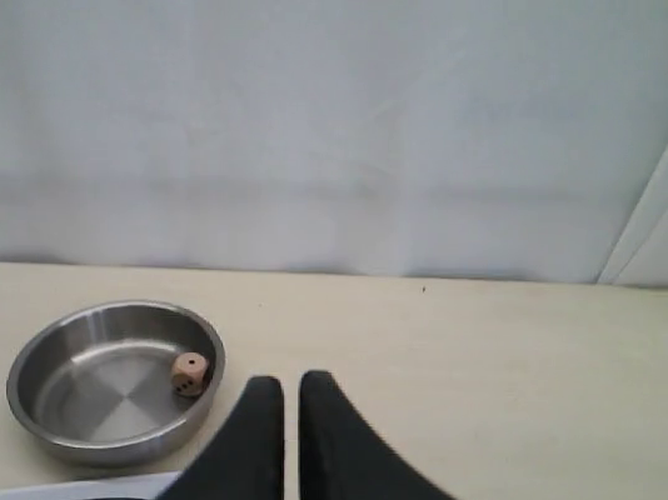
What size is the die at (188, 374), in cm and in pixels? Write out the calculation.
Real size ~ 3.9 cm
Opposite edges: (184, 396), (192, 353)
Apparent size = sqrt((192 - 184)**2 + (396 - 353)**2) = 44 px
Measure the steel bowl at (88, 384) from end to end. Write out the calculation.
Real size ~ 17.0 cm
Opposite edges: (8, 383), (218, 383)
Apparent size = 218 - 8 = 210 px
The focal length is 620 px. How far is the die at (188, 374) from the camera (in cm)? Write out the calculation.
Distance from the camera = focal length * real size / apparent size = 620 * 3.9 / 44 = 55.0 cm
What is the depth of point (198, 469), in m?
0.082
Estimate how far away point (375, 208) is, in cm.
67.3
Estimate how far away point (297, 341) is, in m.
0.622
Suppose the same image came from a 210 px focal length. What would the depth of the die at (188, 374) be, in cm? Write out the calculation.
Distance from the camera = focal length * real size / apparent size = 210 * 3.9 / 44 = 18.6 cm
